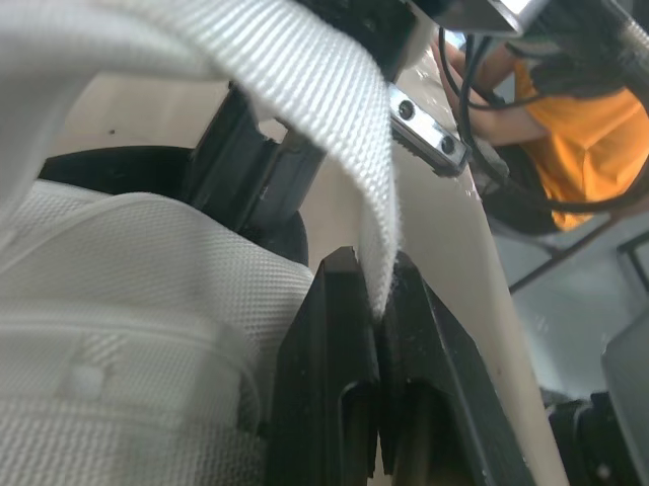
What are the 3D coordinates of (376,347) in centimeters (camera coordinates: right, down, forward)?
(0.8, 1.7, 6.5)

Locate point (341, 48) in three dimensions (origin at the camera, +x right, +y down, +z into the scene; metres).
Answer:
(0.003, -0.033, 0.067)

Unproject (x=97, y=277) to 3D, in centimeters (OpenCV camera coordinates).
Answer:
(-4.6, 0.7, 8.0)

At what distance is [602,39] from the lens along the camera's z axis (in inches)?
3.51

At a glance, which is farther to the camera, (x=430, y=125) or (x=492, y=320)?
(x=492, y=320)

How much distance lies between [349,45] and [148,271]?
0.196ft

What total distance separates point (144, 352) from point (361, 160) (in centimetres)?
4.6

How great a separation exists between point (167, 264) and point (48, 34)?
4.6cm

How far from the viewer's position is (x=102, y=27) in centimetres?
6.3

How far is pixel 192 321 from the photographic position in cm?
7.2

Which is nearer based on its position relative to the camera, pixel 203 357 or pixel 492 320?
pixel 203 357

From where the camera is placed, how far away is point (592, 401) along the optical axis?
260mm

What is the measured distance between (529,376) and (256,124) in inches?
8.18

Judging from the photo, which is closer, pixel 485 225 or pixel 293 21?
pixel 293 21

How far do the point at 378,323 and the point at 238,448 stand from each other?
0.03m

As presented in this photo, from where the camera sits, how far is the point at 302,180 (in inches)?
4.59

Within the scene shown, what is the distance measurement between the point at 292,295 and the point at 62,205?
0.06 meters

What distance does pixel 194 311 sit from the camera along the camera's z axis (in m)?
0.08

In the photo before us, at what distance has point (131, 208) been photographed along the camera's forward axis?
89mm

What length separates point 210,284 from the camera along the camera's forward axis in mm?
86

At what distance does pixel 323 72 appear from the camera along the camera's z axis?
0.06 meters

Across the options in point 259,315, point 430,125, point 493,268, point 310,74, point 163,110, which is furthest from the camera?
point 493,268

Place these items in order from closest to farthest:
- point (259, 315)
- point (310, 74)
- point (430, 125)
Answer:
point (310, 74), point (259, 315), point (430, 125)
